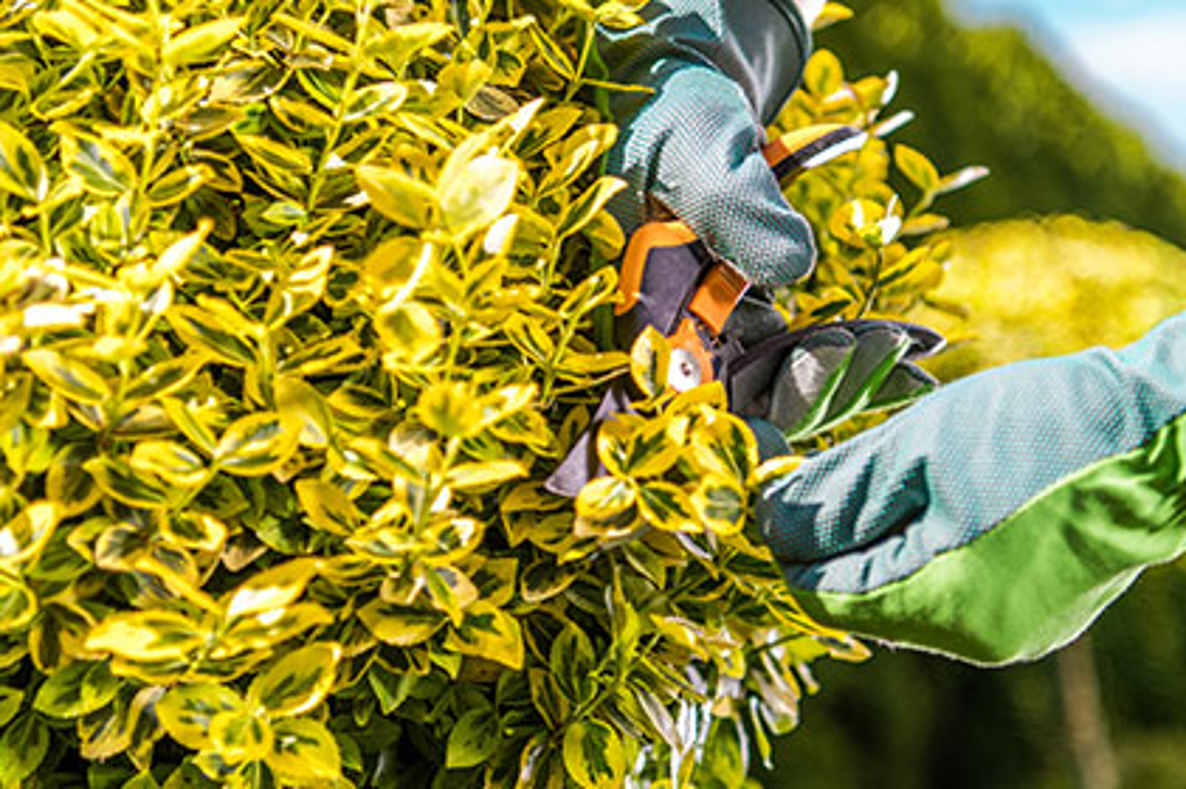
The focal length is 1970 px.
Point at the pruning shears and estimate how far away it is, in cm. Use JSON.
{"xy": [708, 305], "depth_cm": 81.4}
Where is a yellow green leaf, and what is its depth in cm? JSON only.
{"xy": [147, 635], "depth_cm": 70.4}
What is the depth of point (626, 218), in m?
0.816
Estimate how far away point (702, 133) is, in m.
0.794
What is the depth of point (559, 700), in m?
0.802
